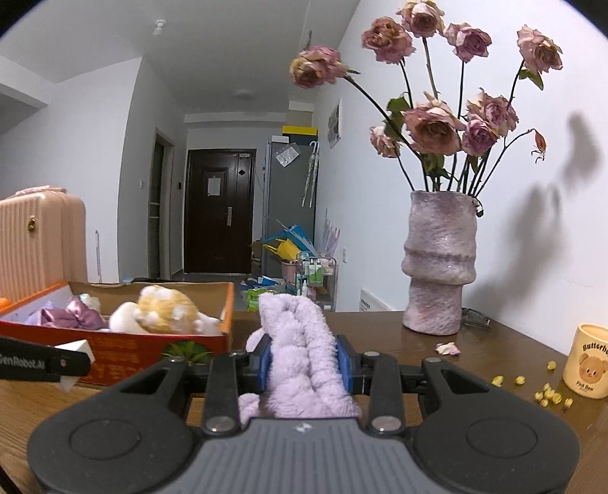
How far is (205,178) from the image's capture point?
426.2 cm

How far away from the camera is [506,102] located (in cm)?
30.5

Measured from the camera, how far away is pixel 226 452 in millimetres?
46

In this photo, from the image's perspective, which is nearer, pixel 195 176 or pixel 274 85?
pixel 274 85

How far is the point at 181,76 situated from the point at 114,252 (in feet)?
7.127

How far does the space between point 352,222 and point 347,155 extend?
49.8 centimetres

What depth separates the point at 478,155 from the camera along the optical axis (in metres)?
0.330

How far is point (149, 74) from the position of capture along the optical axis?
7.123ft

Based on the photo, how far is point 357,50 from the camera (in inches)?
54.91

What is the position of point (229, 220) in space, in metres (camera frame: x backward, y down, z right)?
(-4.470, -0.874, -1.233)

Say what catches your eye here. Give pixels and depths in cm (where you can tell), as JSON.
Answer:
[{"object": "white wedge", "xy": [86, 349], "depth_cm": 16.0}, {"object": "brown table", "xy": [380, 342], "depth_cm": 40.5}, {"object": "textured purple vase", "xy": [439, 262], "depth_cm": 40.5}, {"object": "fluffy lilac towel", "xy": [300, 342], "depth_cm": 12.2}, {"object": "cream bear mug", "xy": [587, 359]}, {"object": "box", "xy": [125, 345], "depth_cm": 21.8}]

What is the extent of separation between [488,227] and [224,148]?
449.5 cm

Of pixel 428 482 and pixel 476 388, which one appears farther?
pixel 476 388

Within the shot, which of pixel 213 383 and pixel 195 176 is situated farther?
pixel 195 176

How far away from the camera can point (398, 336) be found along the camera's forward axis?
43.0 centimetres

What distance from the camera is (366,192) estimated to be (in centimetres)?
142.3

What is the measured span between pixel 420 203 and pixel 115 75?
325.0 centimetres

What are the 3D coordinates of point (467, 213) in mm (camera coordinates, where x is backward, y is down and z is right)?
(-385, -95, 254)
